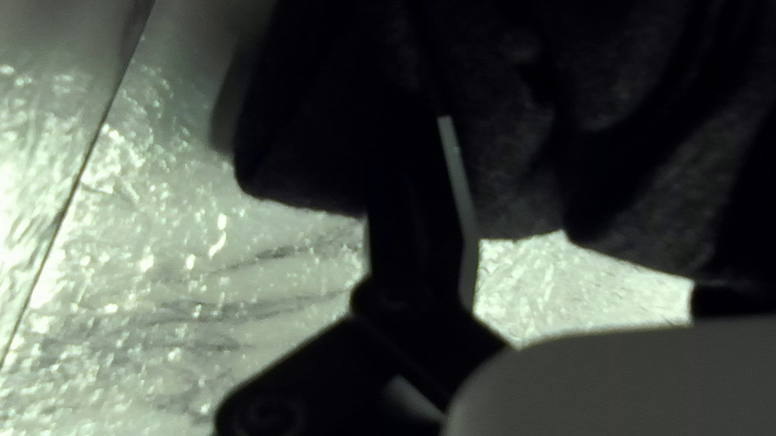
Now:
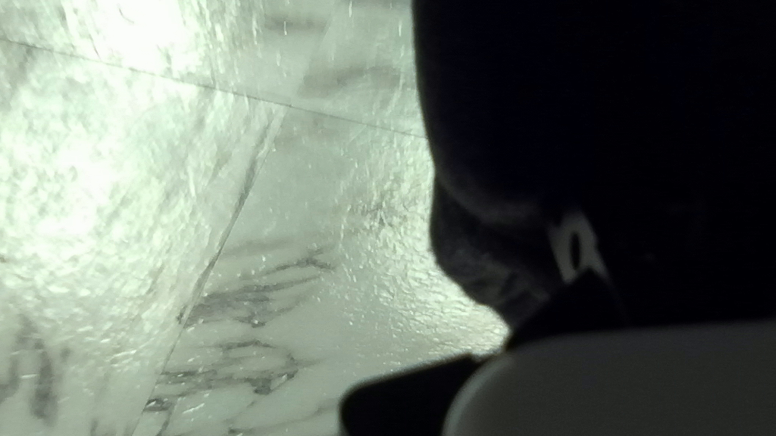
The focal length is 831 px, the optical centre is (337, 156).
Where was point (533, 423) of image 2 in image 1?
on the gripper
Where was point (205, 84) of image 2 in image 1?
out of view
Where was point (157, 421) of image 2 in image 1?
out of view
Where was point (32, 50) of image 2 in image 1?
out of view
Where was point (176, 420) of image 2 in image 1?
out of view
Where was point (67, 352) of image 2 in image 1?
out of view
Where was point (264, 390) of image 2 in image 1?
out of view
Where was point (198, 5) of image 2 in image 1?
out of view
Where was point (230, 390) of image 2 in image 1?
out of view
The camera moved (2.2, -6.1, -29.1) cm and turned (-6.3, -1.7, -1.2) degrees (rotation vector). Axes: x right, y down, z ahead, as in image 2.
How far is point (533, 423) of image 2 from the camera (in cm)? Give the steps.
Match in image 1: it moves with the camera, so can't triangulate
Depth: about 7.4 cm
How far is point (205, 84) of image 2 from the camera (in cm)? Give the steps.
Match in image 1: out of view, so can't triangulate
Depth: about 36.7 cm
